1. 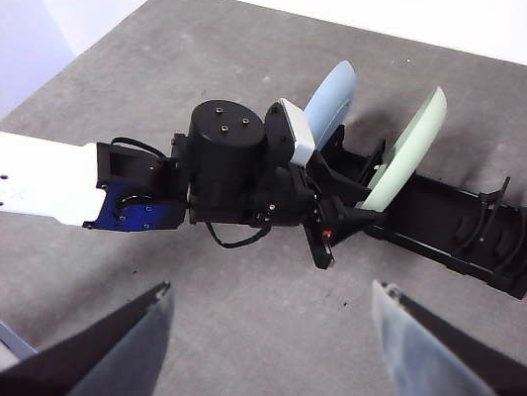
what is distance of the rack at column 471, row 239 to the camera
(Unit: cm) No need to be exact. 56
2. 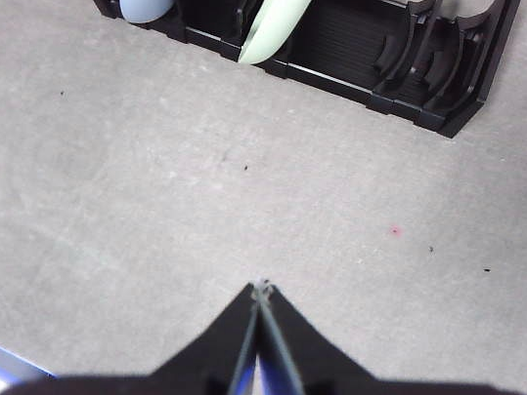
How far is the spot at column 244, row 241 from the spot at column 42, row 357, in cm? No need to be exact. 22
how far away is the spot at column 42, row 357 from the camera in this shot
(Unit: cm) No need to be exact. 42
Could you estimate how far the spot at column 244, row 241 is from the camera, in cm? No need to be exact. 43
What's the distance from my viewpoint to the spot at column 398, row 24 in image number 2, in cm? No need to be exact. 47
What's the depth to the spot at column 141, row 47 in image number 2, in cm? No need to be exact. 49
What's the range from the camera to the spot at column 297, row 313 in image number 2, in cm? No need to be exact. 11
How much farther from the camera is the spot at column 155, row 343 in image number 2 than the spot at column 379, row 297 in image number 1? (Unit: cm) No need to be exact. 28
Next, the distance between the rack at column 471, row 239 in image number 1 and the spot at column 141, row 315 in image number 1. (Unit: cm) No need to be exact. 54
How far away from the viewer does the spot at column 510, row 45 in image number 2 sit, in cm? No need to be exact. 47
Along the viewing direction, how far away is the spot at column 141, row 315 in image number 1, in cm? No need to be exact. 10
